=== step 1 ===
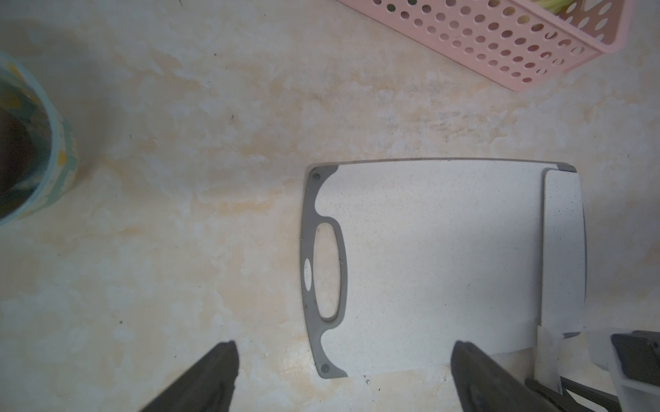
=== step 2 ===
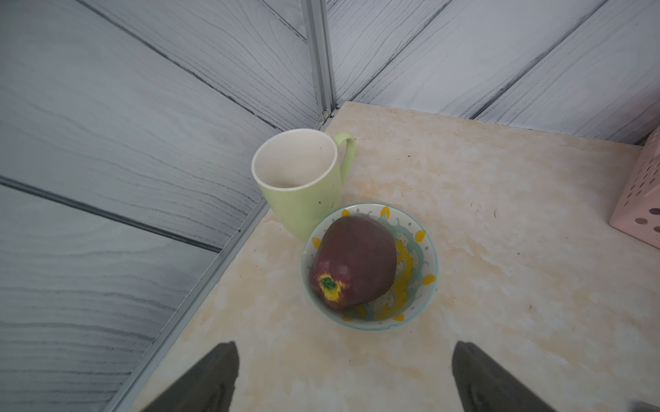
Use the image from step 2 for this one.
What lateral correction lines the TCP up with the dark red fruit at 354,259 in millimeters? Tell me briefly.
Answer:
Looks like 15 millimetres right.
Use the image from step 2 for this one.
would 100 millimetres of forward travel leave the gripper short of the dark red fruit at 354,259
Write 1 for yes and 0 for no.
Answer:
0
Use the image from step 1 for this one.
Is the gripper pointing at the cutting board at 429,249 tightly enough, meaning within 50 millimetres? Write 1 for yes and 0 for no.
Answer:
0
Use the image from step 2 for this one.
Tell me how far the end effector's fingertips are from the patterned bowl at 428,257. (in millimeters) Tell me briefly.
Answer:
About 131 millimetres straight-line.
